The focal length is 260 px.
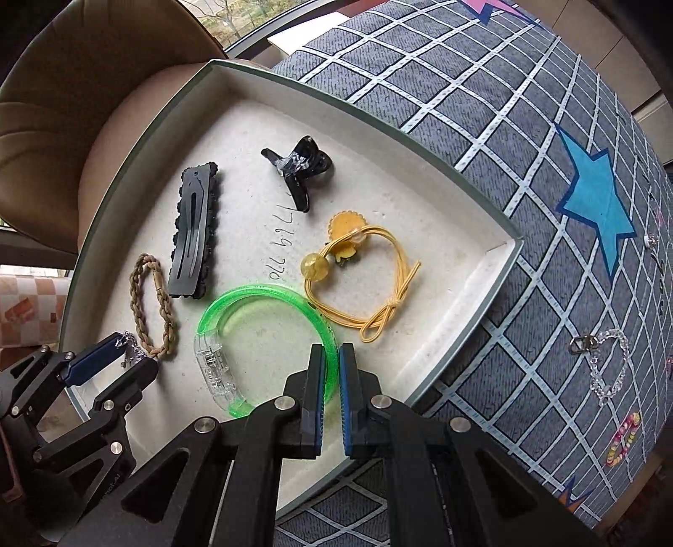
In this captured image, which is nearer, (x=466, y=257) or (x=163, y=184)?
(x=466, y=257)

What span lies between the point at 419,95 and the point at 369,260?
0.120 meters

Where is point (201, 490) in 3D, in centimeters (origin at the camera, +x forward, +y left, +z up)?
(4.1, 3.0, -4.8)

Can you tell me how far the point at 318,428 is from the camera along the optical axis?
6.6 centimetres

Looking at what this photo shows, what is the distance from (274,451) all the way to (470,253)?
0.127 m

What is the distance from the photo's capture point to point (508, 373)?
0.400 feet

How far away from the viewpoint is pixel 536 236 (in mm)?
120

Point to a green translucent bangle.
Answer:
(269,303)

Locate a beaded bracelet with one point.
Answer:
(623, 434)

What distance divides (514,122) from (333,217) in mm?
154

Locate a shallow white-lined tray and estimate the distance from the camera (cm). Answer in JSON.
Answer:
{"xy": [484, 290], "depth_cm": 10.0}

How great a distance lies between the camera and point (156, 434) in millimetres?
145

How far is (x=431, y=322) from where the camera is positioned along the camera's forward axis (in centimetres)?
12.5

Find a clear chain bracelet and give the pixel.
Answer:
(606, 366)

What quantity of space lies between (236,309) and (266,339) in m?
0.024

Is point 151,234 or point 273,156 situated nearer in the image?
point 273,156

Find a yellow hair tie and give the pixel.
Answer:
[362,278]

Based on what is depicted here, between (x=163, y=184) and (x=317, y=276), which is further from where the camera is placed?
(x=163, y=184)

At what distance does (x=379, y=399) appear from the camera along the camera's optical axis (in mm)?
76

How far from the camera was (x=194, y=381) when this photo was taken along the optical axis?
0.139 metres

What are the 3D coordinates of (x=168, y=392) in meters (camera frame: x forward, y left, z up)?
(0.142, 0.110, -0.072)

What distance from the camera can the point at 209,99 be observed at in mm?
130

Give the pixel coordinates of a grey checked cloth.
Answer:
(547, 168)
